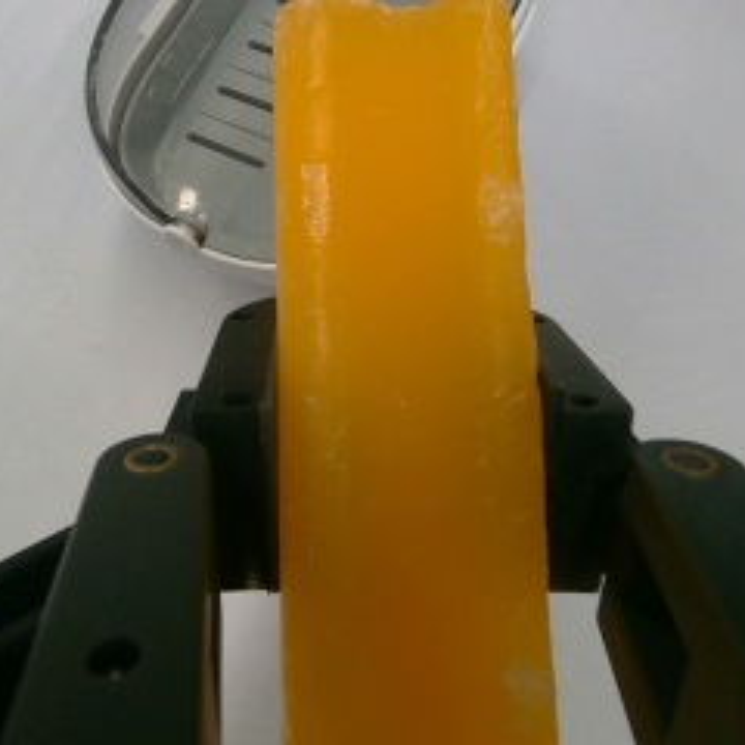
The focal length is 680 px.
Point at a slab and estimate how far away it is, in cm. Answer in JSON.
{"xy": [411, 386], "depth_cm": 8.3}
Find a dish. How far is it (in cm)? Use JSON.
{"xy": [181, 131], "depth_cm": 18.4}
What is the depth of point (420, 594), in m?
0.080
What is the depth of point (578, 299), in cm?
21.2
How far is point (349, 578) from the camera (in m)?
0.080
